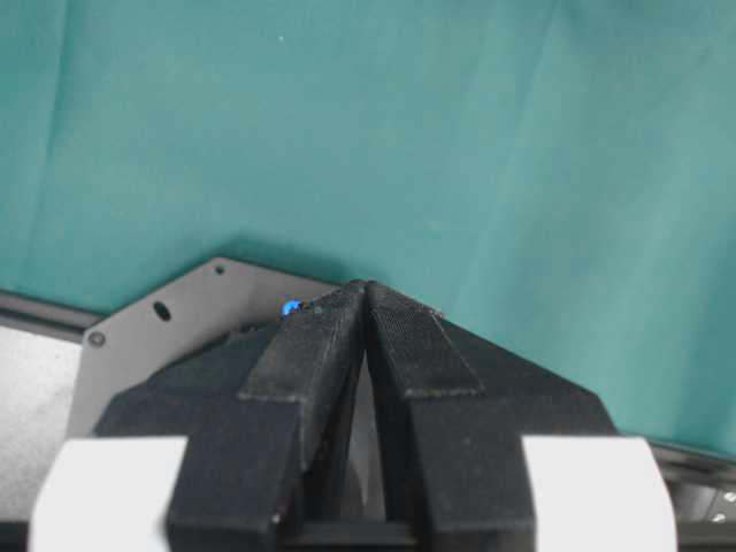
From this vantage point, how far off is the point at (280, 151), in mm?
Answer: 443 mm
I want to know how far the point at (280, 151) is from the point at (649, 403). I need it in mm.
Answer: 305 mm
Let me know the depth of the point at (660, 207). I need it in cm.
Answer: 46.9 cm
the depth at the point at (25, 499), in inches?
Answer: 19.8 in
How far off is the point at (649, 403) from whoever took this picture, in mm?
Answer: 506 mm
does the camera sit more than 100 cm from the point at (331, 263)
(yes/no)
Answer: No
